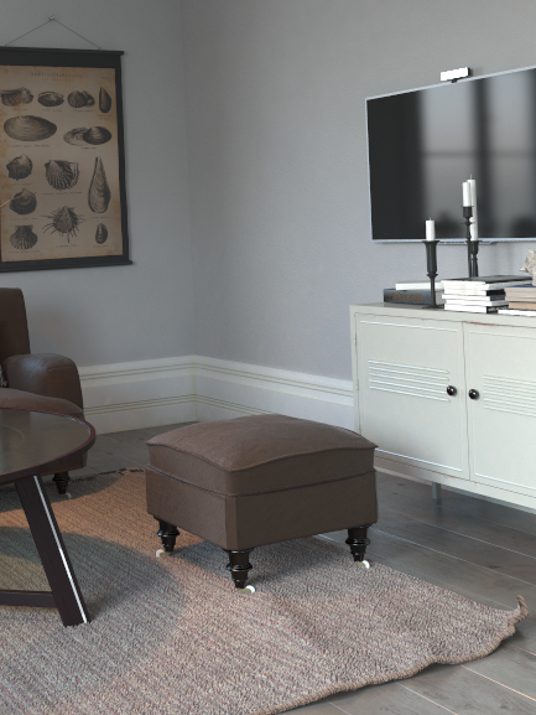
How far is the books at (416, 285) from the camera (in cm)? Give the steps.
Endpoints: (394, 285), (443, 285)
Actual size ≈ 18.1 cm
Size in the image = 443 - 394 = 49 px
Focal length ≈ 1100 px
Depth = focal length · actual size / size in the image = 1100 · 18.1 / 49 = 406.3 cm
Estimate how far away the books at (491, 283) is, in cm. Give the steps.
Endpoints: (443, 284), (531, 281)
Actual size ≈ 28.6 cm
Size in the image = √((531 - 443)² + (284 - 281)²) = 88 px
Depth = focal length · actual size / size in the image = 1100 · 28.6 / 88 = 357.5 cm
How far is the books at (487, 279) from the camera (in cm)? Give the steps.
Endpoints: (442, 282), (532, 278)
Actual size ≈ 29.3 cm
Size in the image = √((532 - 442)² + (282 - 278)²) = 90 px
Depth = focal length · actual size / size in the image = 1100 · 29.3 / 90 = 358.1 cm
